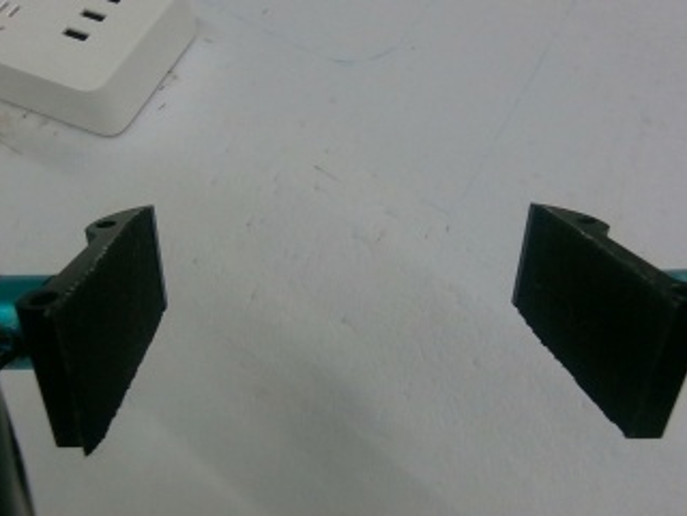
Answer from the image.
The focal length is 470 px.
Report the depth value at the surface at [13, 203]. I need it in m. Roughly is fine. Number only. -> 0.19
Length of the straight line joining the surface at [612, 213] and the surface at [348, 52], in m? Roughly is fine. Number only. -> 0.15
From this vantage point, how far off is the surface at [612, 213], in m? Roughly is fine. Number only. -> 0.23
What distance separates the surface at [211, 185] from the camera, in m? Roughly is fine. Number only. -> 0.21
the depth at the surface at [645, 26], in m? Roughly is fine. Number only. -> 0.29
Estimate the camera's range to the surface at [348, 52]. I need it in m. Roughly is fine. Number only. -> 0.25
